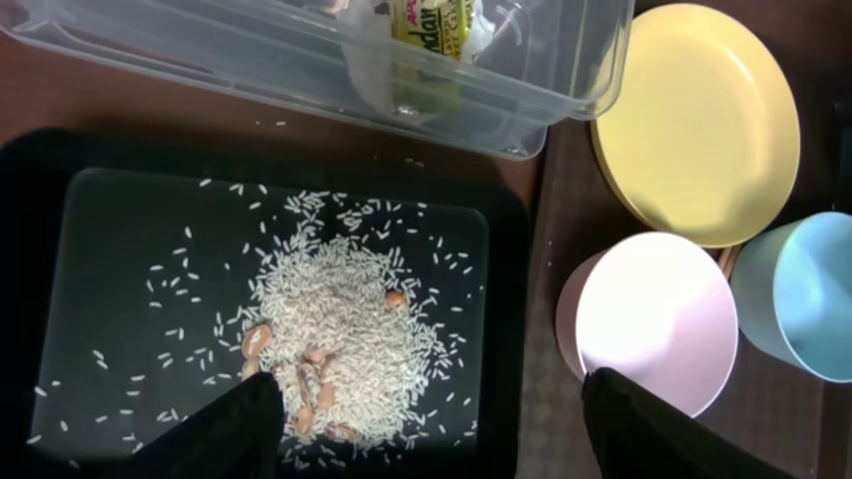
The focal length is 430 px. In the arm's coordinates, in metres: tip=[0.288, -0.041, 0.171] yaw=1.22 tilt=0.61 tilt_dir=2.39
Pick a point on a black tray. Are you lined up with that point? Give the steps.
Black tray: pixel (60, 200)
Spot straight below the gripper: (352, 323)
Error right in the image ≈ -0.159 m
Error up in the image ≈ 0.068 m
Image right, in the arm's axes = (cos(yaw), sin(yaw)) = (cos(1.22), sin(1.22)) = (0.344, 0.939)
Image up, in the arm's axes = (-sin(yaw), cos(yaw)) = (-0.939, 0.344)
Move = error right × image right + error up × image up = -0.159 × (0.344, 0.939) + 0.068 × (-0.939, 0.344) = (-0.119, -0.126) m
Goal = tip + move = (0.288, -0.041) + (-0.119, -0.126) = (0.169, -0.167) m
Distance to move = √((-0.119)² + (-0.126)²) = 0.173 m
Lined up (within 0.02 m)? 0.173 ≥ 0.02, so no
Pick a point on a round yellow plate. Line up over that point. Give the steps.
Round yellow plate: pixel (696, 133)
Spot straight below the gripper: (352, 323)
Error right in the image ≈ 0.266 m
Error up in the image ≈ 0.143 m
Image right, in the arm's axes = (cos(yaw), sin(yaw)) = (cos(1.22), sin(1.22)) = (0.344, 0.939)
Image up, in the arm's axes = (-sin(yaw), cos(yaw)) = (-0.939, 0.344)
Move = error right × image right + error up × image up = 0.266 × (0.344, 0.939) + 0.143 × (-0.939, 0.344) = (-0.043, 0.299) m
Goal = tip + move = (0.288, -0.041) + (-0.043, 0.299) = (0.245, 0.258) m
Distance to move = √((-0.043)² + 0.299²) = 0.302 m
Lined up before moving (within 0.02 m)? 0.302 ≥ 0.02, so no
